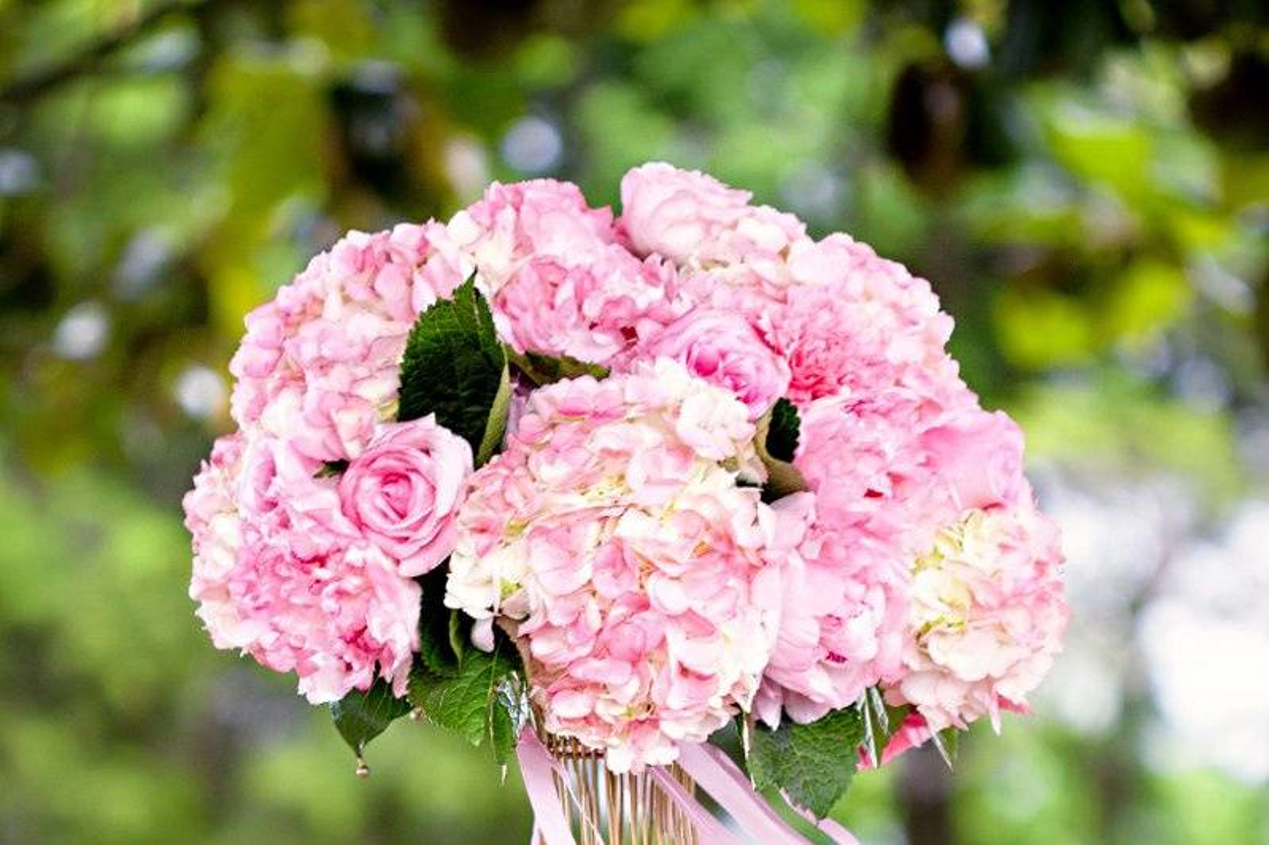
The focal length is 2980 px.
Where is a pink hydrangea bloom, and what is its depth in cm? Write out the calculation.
Pixel: (628, 559)
Endpoints: (602, 381), (653, 763)
Size in the image = √((653 - 602)² + (763 - 381)²) = 385 px
Actual size ≈ 16.0 cm
Depth = focal length · actual size / size in the image = 2980 · 16.0 / 385 = 123.8 cm
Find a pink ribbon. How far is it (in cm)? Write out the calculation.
Pixel: (736, 794)
Endpoints: (683, 744), (804, 844)
Size in the image = √((804 - 683)² + (844 - 744)²) = 157 px
Actual size ≈ 7.0 cm
Depth = focal length · actual size / size in the image = 2980 · 7.0 / 157 = 132.9 cm
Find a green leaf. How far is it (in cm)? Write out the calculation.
Pixel: (458, 370)
Endpoints: (447, 300), (477, 464)
Size in the image = √((477 - 447)² + (464 - 300)²) = 167 px
Actual size ≈ 7.1 cm
Depth = focal length · actual size / size in the image = 2980 · 7.1 / 167 = 126.7 cm
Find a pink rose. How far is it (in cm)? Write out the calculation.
Pixel: (408, 491)
Endpoints: (401, 572), (416, 420)
Size in the image = √((416 - 401)² + (572 - 420)²) = 153 px
Actual size ≈ 6.4 cm
Depth = focal length · actual size / size in the image = 2980 · 6.4 / 153 = 124.7 cm
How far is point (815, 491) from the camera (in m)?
1.269
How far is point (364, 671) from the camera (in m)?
1.256
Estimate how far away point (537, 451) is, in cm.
124.5
